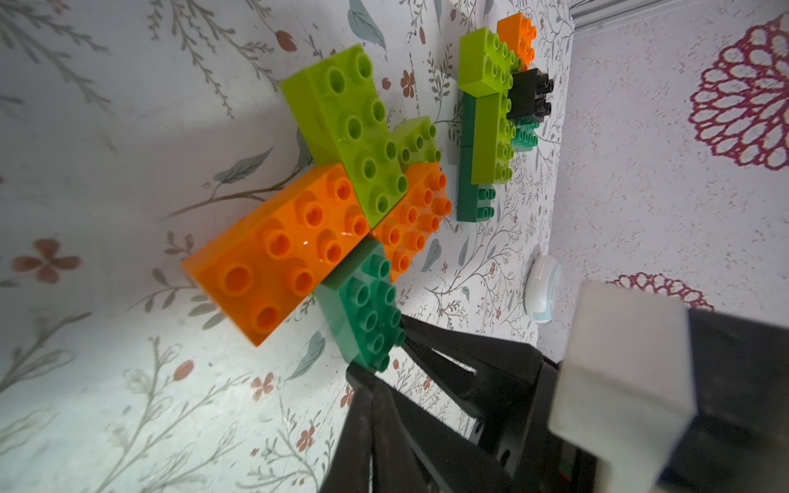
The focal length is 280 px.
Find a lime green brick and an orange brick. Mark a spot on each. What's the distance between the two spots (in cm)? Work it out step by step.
Lime green brick: pixel (338, 108), depth ≈ 10.5 cm
Orange brick: pixel (259, 269), depth ≈ 8.9 cm
Offset in the image plane ≈ 6.1 cm
Depth offset = 10.5 - 8.9 = 1.6 cm
Straight-line distance = √(offset in the image plane² + depth offset²) = √(6.1² + 1.6²) = 6.3 cm
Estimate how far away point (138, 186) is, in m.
0.089
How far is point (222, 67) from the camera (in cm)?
10.3
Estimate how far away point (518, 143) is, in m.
0.247
